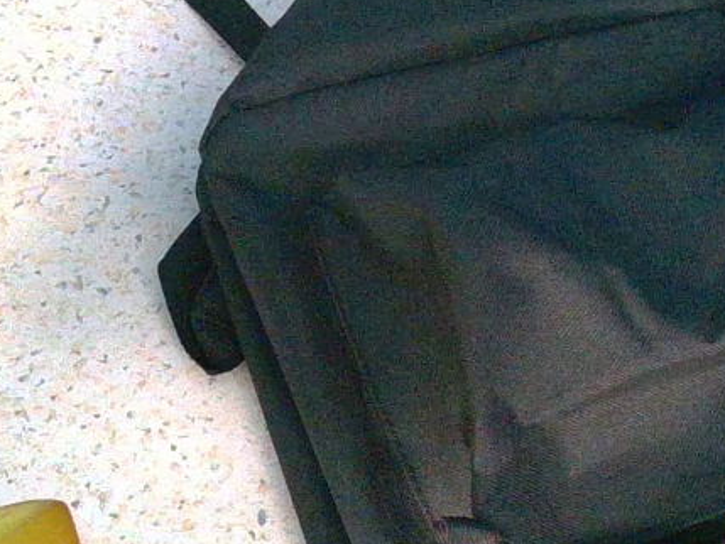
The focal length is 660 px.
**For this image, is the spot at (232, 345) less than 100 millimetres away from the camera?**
No.

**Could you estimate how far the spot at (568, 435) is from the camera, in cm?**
About 19.9 centimetres.

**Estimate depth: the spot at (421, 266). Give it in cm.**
About 20.7 centimetres.

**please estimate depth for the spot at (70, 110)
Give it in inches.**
About 11.1 inches.

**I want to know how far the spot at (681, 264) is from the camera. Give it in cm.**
About 21.7 centimetres.

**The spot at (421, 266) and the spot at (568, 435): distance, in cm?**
About 7.0 centimetres.

